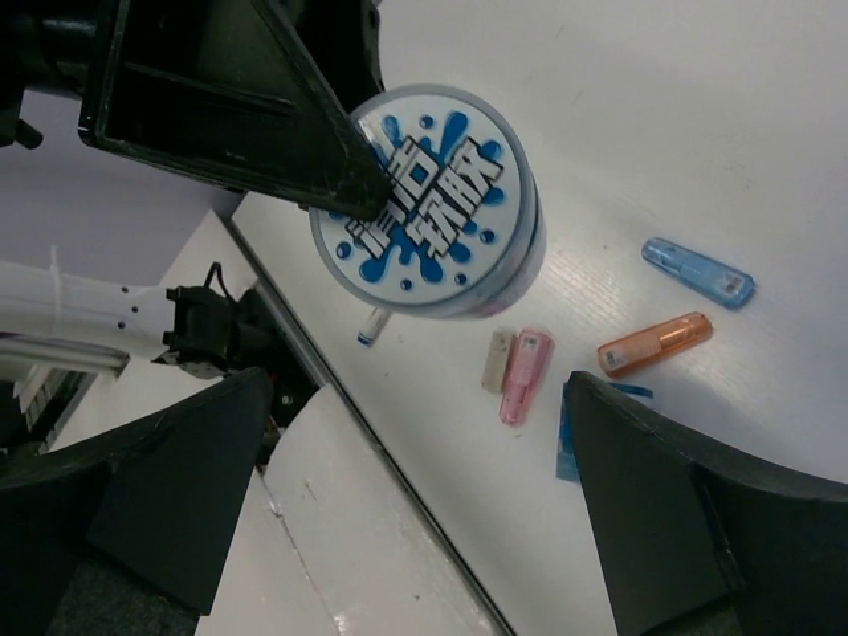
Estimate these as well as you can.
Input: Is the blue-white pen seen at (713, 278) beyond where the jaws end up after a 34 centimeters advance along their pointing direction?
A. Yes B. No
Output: B
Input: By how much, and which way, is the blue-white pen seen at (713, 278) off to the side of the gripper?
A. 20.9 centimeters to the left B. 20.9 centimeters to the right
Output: B
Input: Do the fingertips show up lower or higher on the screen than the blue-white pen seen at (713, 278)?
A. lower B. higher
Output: A
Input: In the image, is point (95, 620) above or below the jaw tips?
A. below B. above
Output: A
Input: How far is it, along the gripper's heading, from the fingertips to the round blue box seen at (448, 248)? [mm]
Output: 22 millimeters
